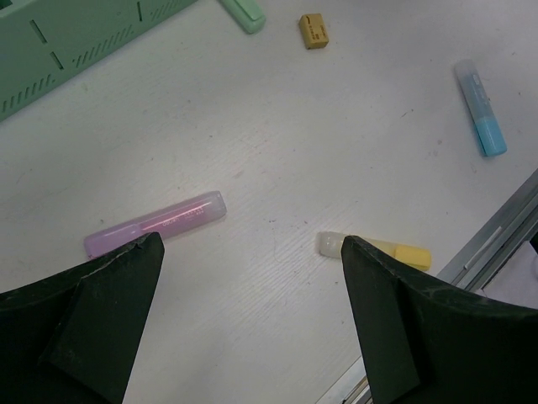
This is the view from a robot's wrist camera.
Suppose the planner flips the frame vertically. Which side, right or left, holds the pink highlighter at pixel (155, 224)?
Left
Which way, left or right, is the correct direction to pan the camera to centre the blue highlighter at pixel (481, 109)?
Right
From the camera's viewpoint, should the pink highlighter at pixel (155, 224) be moved left or right to close the sideways gap to the small yellow block at pixel (312, 30)?
Right
Quick one: tapping the small yellow block at pixel (312, 30) to move it farther from the blue highlighter at pixel (481, 109). right or left side, as seen in the image?
Right
